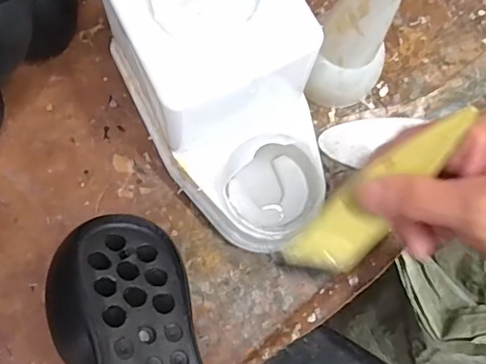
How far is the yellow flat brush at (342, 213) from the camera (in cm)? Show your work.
Opposite edges: (463, 108), (316, 269)
True size across the view: about 12.2 cm
Apparent size = sqrt((463 - 316)^2 + (269 - 108)^2) = 218 px
Focal length: about 500 px
Distance = focal length * true size / apparent size = 500 * 12.2 / 218 = 28.0 cm
